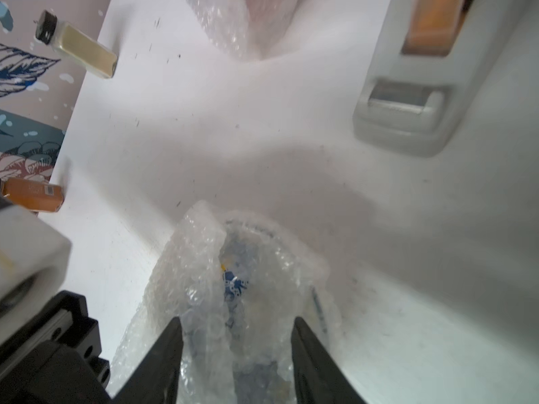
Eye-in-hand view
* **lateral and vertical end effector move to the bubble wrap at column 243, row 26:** 0.4 cm to the right, then 11.8 cm up
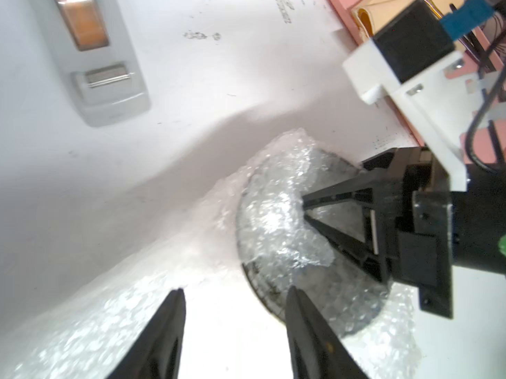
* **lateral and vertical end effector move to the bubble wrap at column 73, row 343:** 10.3 cm to the left, then 7.2 cm down
